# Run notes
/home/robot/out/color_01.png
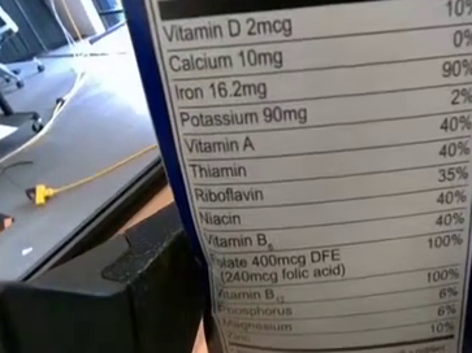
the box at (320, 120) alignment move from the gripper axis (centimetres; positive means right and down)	(-0.5, -3.5)
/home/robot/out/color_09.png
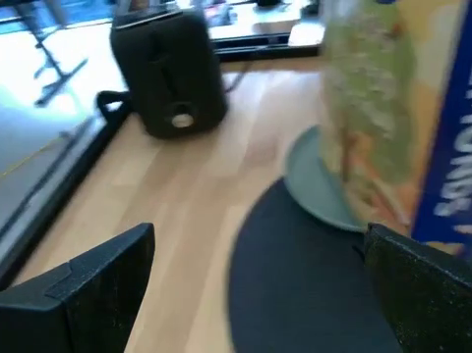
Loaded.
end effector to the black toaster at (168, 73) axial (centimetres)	34.1
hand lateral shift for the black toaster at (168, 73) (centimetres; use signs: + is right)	-8.5
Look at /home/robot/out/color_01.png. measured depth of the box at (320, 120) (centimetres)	6.1
